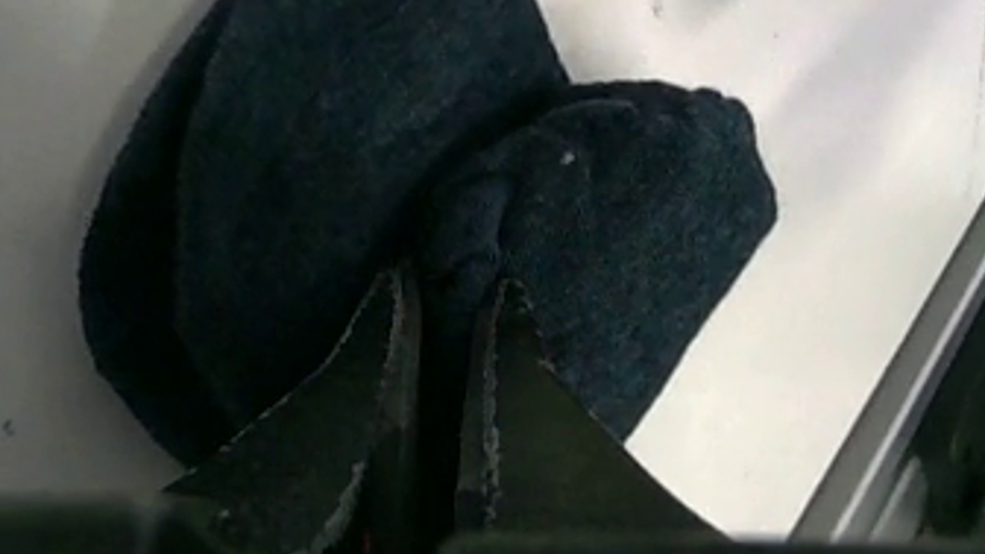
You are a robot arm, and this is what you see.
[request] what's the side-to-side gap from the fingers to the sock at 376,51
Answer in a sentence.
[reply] With respect to the gripper tips, the lateral displacement of the sock at 376,51 is 1.1 centimetres to the left.
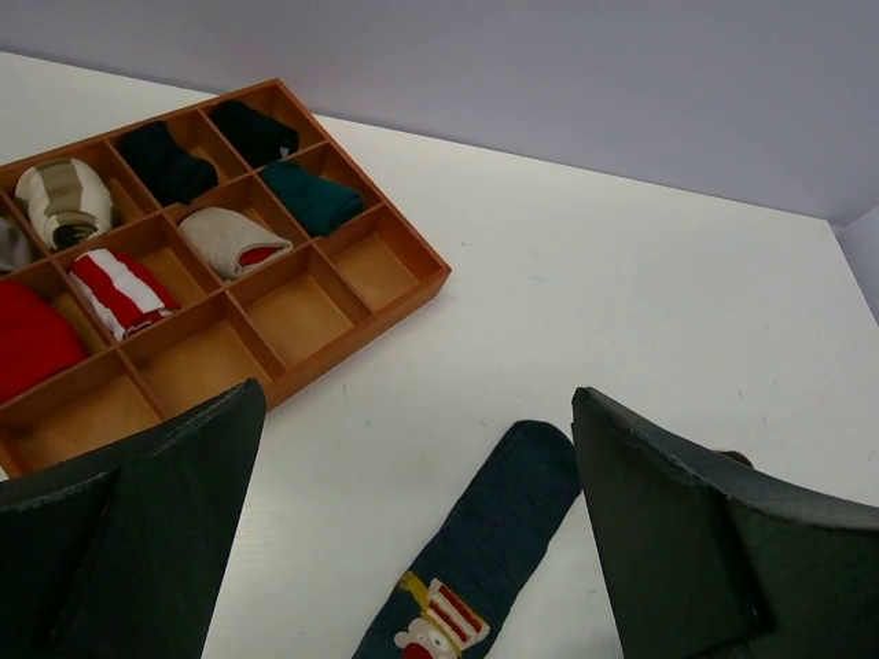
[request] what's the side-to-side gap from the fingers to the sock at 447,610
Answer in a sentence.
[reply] With respect to the gripper tips, the lateral displacement of the sock at 447,610 is 1.3 centimetres to the right.
